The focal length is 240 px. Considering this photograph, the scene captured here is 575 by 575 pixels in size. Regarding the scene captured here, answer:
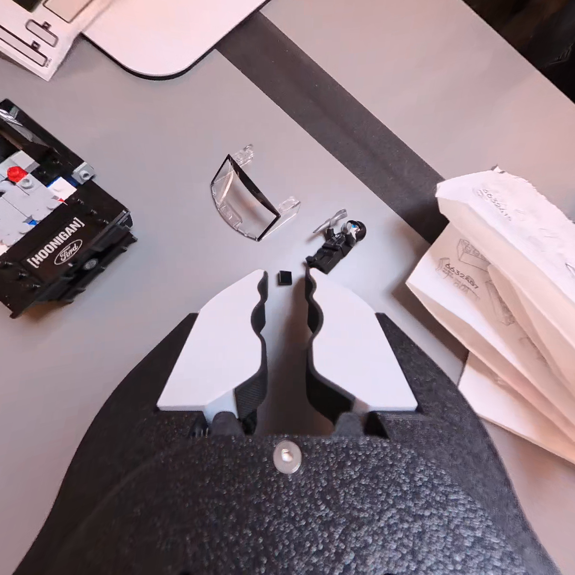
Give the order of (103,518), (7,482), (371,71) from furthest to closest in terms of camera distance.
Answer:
(371,71) → (7,482) → (103,518)

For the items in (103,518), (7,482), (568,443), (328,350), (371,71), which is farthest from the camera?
(371,71)

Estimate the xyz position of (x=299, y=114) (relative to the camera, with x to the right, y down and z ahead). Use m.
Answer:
(0.009, -0.122, 0.169)

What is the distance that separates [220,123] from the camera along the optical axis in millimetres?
161

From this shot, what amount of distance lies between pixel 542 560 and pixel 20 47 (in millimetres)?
296

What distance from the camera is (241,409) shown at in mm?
71

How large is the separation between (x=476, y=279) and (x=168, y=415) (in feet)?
0.594

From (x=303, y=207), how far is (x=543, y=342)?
5.96 inches

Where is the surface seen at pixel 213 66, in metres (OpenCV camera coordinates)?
(-0.051, -0.153, 0.167)

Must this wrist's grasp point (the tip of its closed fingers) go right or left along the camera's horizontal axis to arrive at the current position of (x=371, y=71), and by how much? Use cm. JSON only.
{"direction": "right", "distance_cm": 6.4}

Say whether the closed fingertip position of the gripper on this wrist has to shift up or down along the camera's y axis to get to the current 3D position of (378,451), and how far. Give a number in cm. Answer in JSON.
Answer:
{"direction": "down", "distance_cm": 4.2}

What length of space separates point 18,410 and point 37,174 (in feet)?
0.386

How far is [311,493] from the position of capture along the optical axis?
4.4cm

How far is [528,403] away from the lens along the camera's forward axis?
0.472 feet

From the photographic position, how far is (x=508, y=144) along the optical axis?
0.619 ft

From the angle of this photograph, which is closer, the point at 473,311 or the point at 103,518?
the point at 103,518

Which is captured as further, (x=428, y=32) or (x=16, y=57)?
(x=428, y=32)

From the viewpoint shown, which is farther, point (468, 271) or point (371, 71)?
point (371, 71)

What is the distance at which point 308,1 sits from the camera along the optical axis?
0.610ft

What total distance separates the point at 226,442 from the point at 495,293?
17.8cm

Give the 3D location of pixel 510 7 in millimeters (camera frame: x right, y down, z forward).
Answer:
(1141, -1433, 1234)

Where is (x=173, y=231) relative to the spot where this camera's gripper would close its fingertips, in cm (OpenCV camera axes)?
(-6.9, -2.5, 0.2)

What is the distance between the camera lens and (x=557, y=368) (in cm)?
13.0

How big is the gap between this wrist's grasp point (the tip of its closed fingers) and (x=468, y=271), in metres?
0.117

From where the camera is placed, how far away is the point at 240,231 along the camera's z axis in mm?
150

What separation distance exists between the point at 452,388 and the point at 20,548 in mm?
200

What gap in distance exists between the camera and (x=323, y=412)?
0.075 metres
